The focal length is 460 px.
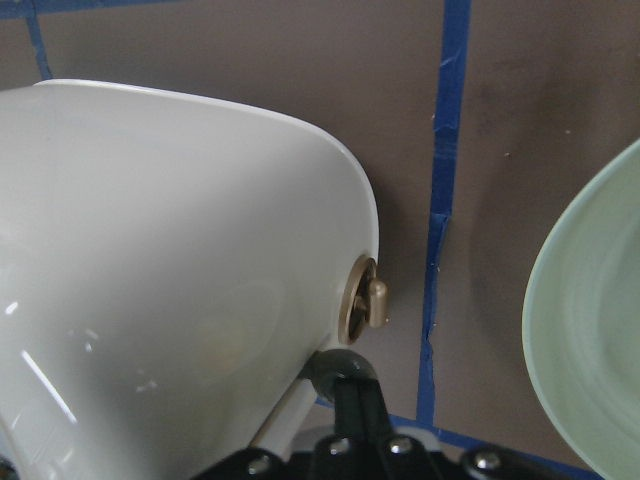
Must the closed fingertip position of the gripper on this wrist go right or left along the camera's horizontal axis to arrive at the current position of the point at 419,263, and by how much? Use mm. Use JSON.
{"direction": "right", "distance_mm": 36}

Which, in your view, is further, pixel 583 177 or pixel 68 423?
pixel 583 177

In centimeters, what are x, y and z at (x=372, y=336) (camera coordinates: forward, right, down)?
(26.1, 2.6, 5.6)

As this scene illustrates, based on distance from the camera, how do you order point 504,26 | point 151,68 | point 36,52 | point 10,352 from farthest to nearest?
1. point 36,52
2. point 151,68
3. point 504,26
4. point 10,352

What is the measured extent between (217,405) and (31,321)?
0.050 m

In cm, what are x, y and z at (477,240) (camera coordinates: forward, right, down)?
(21.3, 7.0, 0.2)

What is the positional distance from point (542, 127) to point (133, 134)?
15.7 cm

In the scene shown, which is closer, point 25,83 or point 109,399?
point 109,399

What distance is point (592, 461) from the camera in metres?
0.202

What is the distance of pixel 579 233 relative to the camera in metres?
0.179

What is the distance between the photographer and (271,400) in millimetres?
147

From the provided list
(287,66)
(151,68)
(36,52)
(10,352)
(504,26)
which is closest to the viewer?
(10,352)

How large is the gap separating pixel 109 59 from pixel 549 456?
324 millimetres

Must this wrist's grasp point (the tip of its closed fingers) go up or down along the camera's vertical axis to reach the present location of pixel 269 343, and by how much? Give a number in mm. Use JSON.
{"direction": "up", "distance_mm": 27}

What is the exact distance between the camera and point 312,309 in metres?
0.162

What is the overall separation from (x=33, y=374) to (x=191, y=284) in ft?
0.131

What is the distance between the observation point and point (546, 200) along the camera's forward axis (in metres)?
0.193

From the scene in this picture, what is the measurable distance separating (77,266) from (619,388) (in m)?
0.222

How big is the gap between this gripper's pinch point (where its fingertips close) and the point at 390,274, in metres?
0.092

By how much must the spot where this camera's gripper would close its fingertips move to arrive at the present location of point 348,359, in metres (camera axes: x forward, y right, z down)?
(0.004, -0.003, -0.017)

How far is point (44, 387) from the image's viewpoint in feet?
0.336

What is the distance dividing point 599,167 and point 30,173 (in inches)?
7.85

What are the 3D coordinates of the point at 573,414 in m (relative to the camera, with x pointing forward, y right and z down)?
(0.204, 0.110, 0.079)

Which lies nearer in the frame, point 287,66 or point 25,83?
point 287,66

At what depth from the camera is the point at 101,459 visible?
0.106 m

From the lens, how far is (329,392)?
0.527 ft

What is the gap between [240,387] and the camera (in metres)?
0.131
